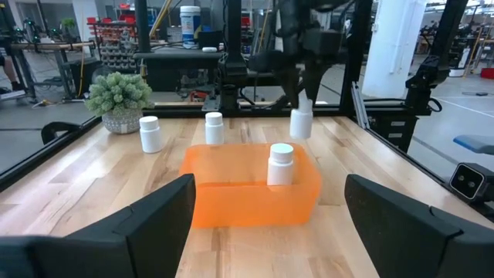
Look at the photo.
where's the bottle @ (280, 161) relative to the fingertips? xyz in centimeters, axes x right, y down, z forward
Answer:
(3.8, 1.2, 27.4)
